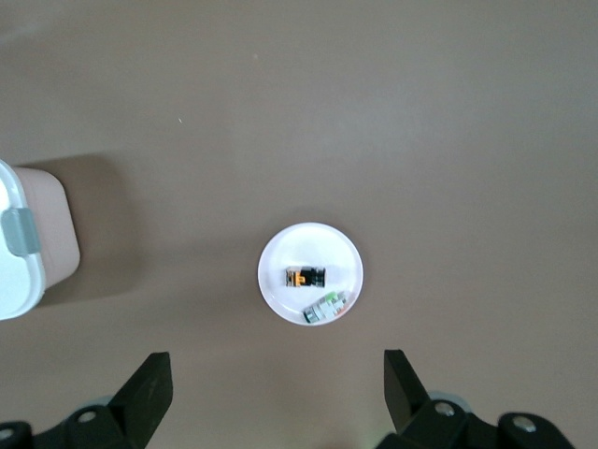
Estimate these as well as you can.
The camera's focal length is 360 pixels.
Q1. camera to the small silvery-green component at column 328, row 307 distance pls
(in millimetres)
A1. 629 millimetres.

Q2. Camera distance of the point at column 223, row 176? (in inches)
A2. Its depth is about 24.8 inches.

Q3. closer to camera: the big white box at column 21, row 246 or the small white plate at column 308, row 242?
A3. The big white box is closest.

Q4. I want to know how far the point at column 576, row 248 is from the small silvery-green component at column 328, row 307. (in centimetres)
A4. About 45.3 centimetres, straight-line.

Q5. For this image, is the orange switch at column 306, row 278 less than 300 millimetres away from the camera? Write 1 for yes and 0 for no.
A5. 0

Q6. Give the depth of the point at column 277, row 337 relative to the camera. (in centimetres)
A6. Somewhere near 67.0 centimetres.

